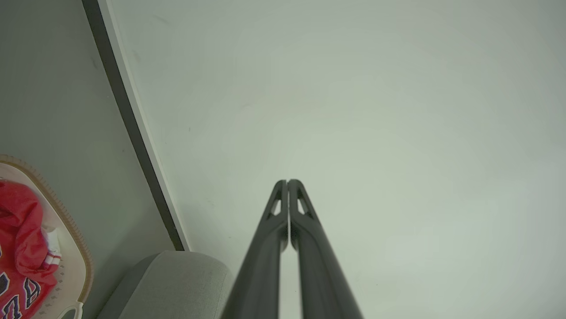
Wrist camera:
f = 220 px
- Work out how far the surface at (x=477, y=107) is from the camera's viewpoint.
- 59.9cm
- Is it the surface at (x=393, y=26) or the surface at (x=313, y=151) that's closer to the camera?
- the surface at (x=393, y=26)
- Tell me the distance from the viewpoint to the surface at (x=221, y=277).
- 63.6cm
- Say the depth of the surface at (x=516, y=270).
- 99.9cm
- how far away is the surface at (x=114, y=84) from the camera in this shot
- 58.5cm
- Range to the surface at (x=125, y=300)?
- 53.6cm
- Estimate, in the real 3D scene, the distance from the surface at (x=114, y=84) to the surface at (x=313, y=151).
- 60.5cm
